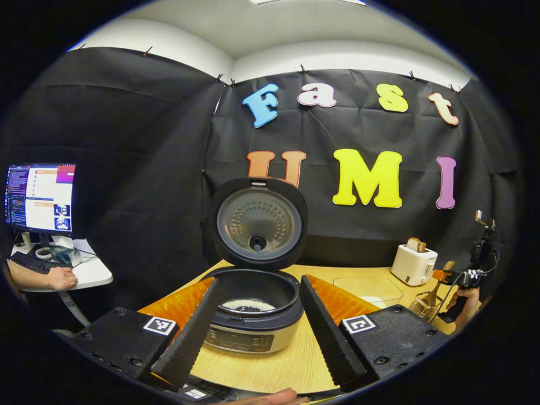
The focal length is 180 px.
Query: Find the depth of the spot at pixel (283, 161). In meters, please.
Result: 0.852 m.
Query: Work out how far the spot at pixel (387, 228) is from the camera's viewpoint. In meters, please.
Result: 0.679 m.
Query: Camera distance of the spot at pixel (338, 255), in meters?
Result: 0.771 m.
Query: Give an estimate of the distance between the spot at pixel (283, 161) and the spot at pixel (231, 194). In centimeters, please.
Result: 55.6 cm.
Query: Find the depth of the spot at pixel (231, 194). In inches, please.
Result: 14.2 in.
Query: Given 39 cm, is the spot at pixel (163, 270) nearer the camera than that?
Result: No.
